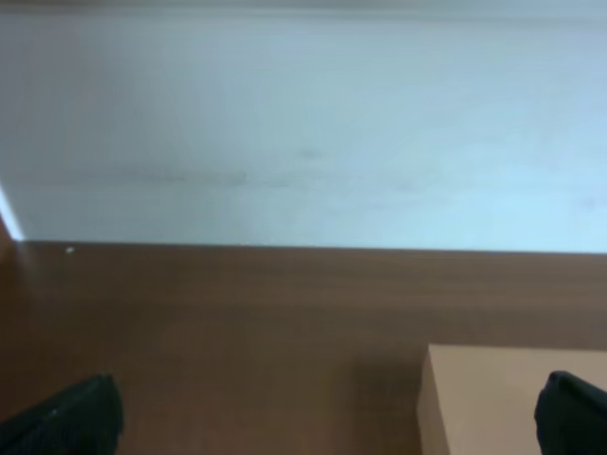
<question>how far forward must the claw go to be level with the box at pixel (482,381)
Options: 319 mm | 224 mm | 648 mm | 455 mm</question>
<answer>224 mm</answer>
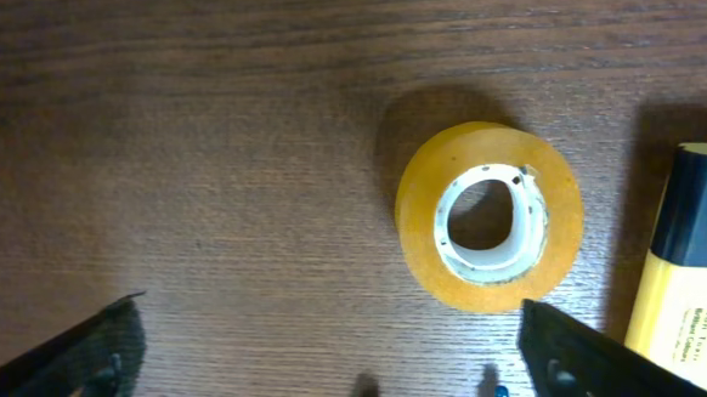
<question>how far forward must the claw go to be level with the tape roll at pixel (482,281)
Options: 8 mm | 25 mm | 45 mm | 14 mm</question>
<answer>25 mm</answer>
